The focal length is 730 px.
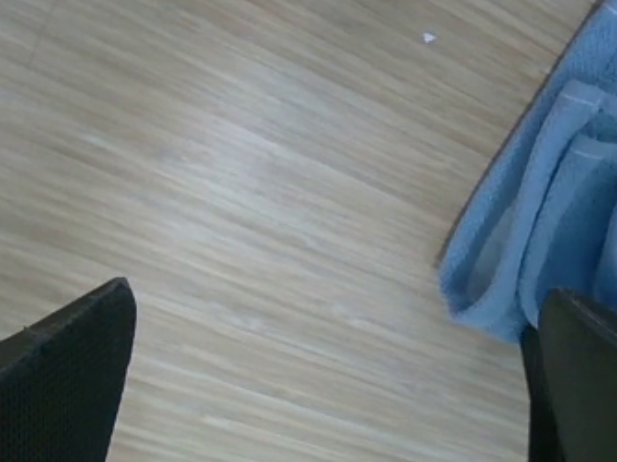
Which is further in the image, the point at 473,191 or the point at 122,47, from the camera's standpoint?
the point at 473,191

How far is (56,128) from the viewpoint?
0.808ft

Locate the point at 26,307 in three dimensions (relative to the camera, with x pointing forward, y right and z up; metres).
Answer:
(0.277, -0.104, -0.028)

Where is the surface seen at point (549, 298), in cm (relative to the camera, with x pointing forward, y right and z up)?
(14.0, 4.7, -1.3)

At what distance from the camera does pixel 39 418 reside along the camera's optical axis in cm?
10.4

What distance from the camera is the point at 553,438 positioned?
0.265m

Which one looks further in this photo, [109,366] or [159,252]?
[159,252]

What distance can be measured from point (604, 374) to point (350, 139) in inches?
6.29

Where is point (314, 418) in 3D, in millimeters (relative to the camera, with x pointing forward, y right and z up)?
(315, 3, -81)

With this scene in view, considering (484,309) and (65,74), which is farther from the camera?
(484,309)

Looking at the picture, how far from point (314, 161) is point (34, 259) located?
0.107 m

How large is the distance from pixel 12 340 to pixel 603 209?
8.65 inches

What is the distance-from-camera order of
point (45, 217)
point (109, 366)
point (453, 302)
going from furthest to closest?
point (453, 302), point (45, 217), point (109, 366)

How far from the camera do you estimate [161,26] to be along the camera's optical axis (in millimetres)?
233

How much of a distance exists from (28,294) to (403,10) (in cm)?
17.0

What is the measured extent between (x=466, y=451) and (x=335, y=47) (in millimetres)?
199

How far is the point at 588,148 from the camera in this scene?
25.3 cm

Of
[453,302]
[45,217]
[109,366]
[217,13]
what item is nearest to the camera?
[109,366]

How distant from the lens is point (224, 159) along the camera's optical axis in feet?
0.842

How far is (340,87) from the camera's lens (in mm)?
248

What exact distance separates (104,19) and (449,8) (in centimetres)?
11.2

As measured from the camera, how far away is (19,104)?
24.1 centimetres

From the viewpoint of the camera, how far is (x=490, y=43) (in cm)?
24.4
